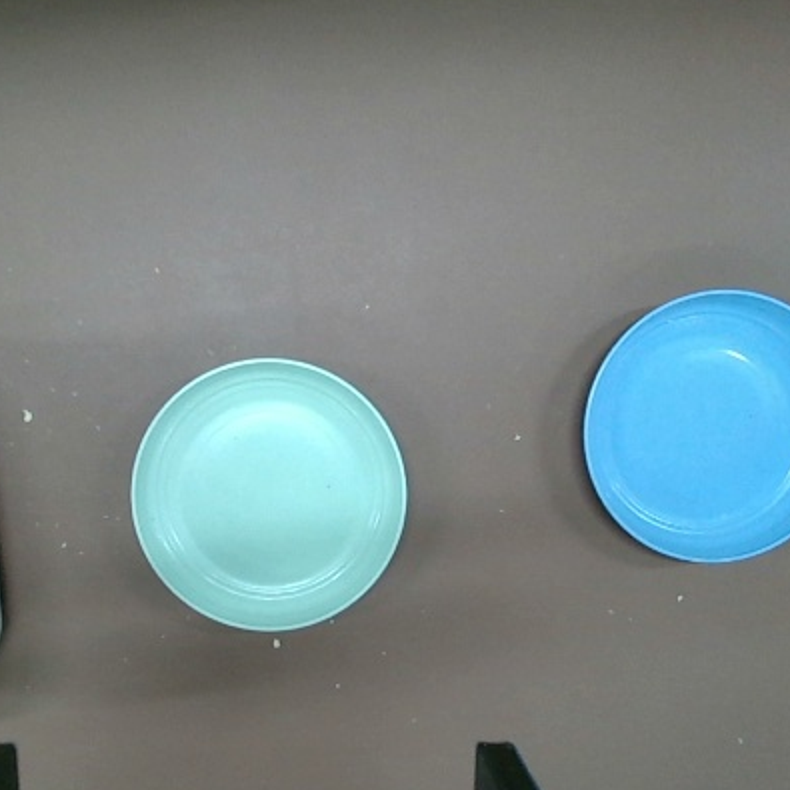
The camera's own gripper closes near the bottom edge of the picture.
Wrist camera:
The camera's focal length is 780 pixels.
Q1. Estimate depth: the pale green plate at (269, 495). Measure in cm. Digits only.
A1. 57.9

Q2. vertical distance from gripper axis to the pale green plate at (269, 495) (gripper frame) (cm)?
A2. up: 0.5

